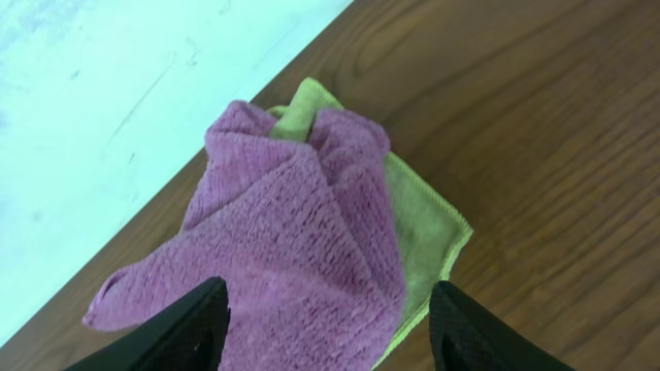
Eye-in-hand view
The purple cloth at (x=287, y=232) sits 6.5 centimeters from the gripper's fingertips.
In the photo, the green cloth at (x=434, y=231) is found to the right of the gripper.
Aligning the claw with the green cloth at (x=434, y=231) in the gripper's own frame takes 5.7 centimeters right and 2.6 centimeters down.
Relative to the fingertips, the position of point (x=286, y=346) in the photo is lower.
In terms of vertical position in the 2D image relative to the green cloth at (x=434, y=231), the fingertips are further down.
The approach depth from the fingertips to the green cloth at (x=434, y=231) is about 8.0 centimeters.
